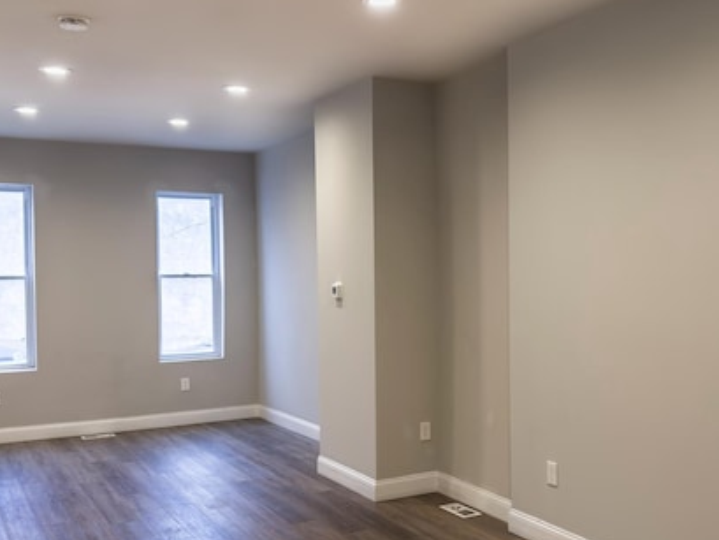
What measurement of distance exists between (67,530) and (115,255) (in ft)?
10.8

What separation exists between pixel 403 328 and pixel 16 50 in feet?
8.50

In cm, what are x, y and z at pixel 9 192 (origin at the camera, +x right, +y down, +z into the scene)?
(-300, -66, 711)

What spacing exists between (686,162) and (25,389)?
586cm

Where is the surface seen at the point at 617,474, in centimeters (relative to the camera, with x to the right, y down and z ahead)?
(115, 91, 345)

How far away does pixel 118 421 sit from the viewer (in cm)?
729

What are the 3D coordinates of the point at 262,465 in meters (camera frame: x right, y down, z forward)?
(-0.70, 1.43, 5.87)

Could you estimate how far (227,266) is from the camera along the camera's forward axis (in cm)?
774

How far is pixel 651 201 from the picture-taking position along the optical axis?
329 centimetres

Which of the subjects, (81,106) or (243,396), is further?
(243,396)

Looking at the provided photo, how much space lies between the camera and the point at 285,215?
282 inches

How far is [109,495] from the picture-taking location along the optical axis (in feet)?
17.0

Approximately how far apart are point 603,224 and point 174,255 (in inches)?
196

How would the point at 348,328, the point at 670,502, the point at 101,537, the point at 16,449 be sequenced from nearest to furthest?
1. the point at 670,502
2. the point at 101,537
3. the point at 348,328
4. the point at 16,449

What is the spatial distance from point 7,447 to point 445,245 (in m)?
4.19

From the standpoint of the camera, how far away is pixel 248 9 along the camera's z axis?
3615 millimetres

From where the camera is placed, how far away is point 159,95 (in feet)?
17.5

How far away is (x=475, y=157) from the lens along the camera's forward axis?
4.62m

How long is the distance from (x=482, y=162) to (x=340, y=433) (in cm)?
203

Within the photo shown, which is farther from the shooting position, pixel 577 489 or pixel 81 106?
pixel 81 106

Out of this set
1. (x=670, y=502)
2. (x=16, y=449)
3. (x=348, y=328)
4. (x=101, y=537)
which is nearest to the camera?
(x=670, y=502)

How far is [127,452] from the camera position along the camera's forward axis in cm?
642

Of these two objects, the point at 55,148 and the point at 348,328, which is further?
the point at 55,148
